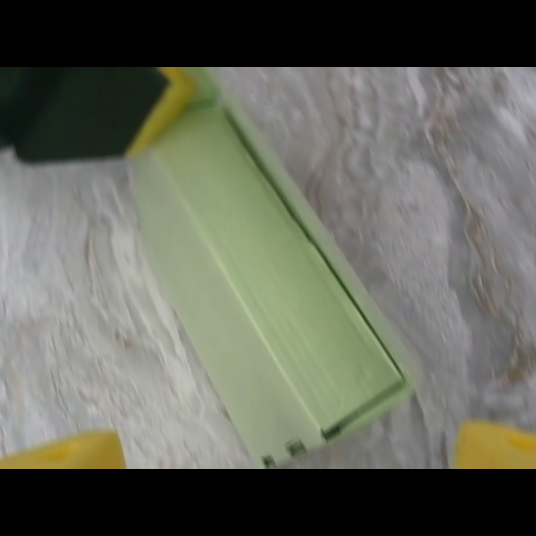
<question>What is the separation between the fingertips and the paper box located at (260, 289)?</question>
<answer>0.072 metres</answer>
